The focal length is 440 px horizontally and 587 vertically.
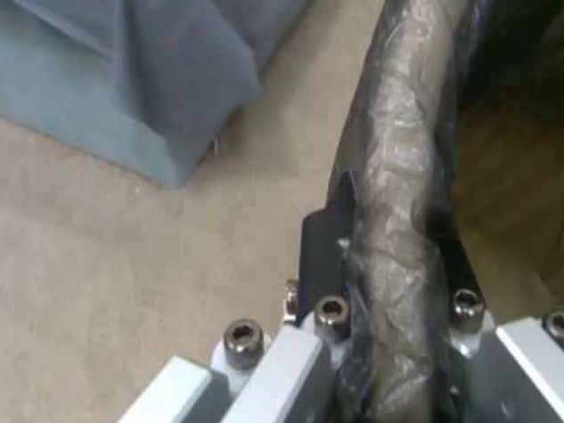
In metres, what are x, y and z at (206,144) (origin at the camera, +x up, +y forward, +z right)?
(0.070, 0.629, -0.105)

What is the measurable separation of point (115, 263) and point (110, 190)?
0.104m

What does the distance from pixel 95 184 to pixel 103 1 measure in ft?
0.841

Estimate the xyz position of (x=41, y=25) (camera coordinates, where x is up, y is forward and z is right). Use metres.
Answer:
(0.167, 0.543, -0.286)

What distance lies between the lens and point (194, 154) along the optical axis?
24.38 inches

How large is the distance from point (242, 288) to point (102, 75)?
257mm

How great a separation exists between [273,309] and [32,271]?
311mm

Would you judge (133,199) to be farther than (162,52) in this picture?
Yes

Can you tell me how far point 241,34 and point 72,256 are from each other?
0.995 feet

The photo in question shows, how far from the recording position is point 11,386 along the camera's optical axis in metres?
0.491

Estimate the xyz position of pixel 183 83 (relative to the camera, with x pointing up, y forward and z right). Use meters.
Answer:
(0.104, 0.483, -0.106)

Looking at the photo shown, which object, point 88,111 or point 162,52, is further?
point 88,111

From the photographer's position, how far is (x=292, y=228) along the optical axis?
0.582 m

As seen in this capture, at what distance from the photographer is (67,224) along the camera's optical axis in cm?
61.0

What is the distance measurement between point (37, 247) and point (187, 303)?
22.0 centimetres

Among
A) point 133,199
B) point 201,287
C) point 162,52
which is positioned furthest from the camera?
point 133,199

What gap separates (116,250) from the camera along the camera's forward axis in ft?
1.909

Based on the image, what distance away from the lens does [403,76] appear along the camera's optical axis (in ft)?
0.377

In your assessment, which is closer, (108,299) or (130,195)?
(108,299)

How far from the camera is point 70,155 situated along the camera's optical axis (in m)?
0.682

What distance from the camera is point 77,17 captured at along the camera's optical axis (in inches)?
18.37

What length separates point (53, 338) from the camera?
519mm

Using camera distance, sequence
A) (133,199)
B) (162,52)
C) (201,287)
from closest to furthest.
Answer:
(162,52) → (201,287) → (133,199)
